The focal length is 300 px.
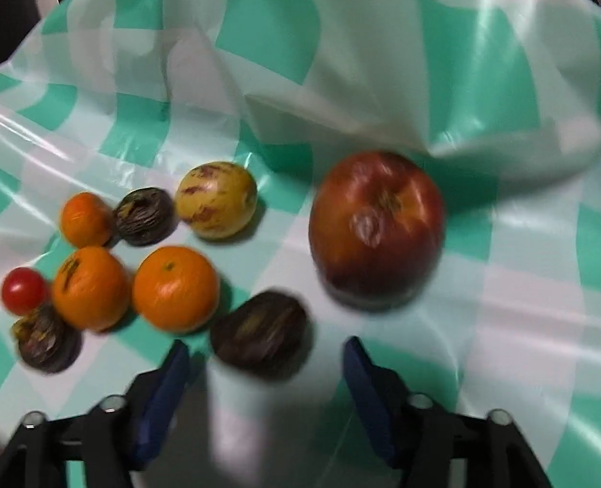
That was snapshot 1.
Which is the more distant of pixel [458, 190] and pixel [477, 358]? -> pixel [458, 190]
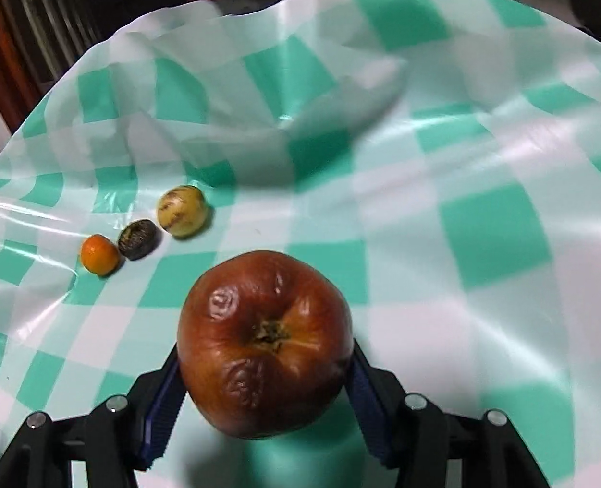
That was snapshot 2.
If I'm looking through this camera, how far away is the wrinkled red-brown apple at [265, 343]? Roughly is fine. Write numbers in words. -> three inches
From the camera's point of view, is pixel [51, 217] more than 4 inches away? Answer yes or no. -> yes
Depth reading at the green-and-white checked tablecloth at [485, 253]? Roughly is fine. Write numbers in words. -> six inches
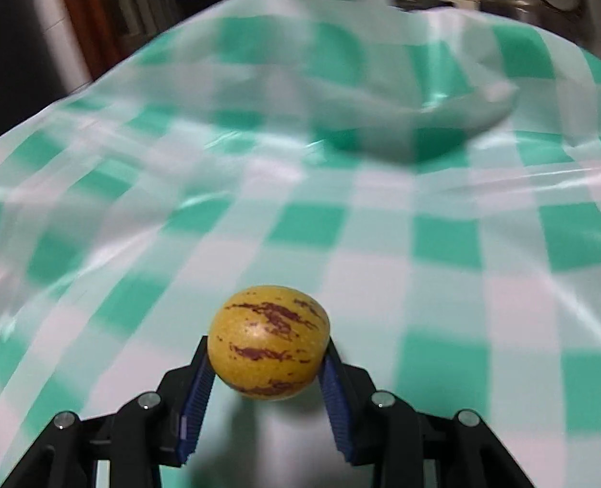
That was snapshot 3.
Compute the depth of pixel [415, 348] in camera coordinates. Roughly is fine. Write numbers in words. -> six inches
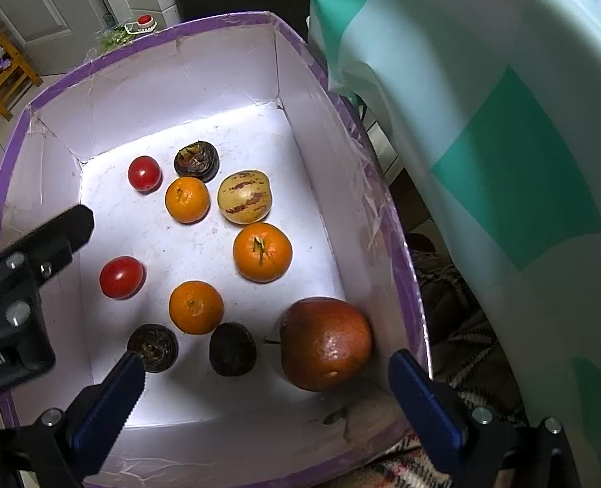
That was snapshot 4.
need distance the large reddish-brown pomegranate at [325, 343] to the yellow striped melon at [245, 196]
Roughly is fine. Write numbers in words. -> five inches
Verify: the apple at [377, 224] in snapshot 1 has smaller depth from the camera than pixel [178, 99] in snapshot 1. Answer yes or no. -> yes
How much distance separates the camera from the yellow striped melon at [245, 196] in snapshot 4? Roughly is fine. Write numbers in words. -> eight inches
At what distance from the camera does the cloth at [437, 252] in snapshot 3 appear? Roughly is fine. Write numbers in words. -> eight inches
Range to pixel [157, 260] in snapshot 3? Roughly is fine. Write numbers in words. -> nine inches
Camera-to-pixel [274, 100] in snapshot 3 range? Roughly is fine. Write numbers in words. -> eleven inches
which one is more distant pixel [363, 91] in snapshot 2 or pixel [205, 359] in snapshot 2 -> pixel [363, 91] in snapshot 2
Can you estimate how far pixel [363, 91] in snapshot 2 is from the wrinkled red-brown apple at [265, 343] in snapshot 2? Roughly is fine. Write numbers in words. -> eight inches
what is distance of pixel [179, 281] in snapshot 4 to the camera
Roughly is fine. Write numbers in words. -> nine inches
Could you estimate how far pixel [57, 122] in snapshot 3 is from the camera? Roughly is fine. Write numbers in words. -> ten inches
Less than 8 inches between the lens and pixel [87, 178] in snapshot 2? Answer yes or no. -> no
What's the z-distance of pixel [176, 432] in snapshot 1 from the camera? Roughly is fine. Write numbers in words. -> four inches
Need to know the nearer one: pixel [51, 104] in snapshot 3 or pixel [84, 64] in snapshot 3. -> pixel [51, 104] in snapshot 3
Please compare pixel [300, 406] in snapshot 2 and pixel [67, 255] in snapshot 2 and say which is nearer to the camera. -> pixel [300, 406] in snapshot 2
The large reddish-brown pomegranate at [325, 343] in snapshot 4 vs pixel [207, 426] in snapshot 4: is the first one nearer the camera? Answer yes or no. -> yes
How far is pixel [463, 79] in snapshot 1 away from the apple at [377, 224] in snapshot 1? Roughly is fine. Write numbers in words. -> three inches
